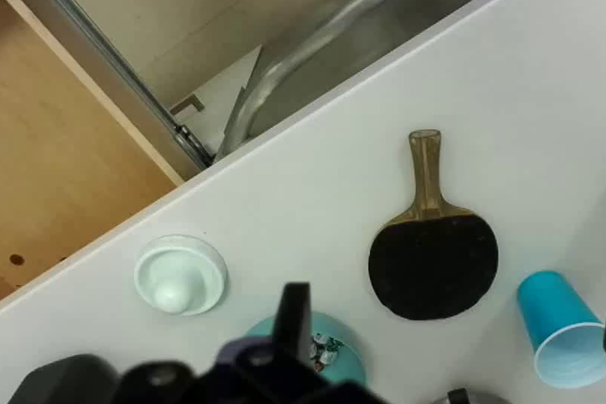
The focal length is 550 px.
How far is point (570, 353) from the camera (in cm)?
64.9
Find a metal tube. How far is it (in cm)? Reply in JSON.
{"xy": [311, 46], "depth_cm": 60.6}
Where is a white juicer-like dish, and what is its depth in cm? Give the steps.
Location: (180, 274)
Opposite edges: (134, 275), (228, 275)
Size in pixels = 228 - 134 = 94 px
Real size ≈ 10.3 cm
Distance = focal length · real size / size in pixels = 550 · 10.3 / 94 = 60.3 cm
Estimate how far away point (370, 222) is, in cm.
63.2
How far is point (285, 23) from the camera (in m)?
1.362
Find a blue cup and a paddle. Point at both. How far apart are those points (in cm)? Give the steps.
Blue cup: pixel (556, 312), depth ≈ 62.1 cm
Paddle: pixel (434, 267), depth ≈ 65.8 cm
Difference across the image ≈ 14.1 cm
Depth difference = 65.8 - 62.1 = 3.7 cm
Distance = √(difference across the image² + depth difference²) = √(14.1² + 3.7²) = 14.6 cm
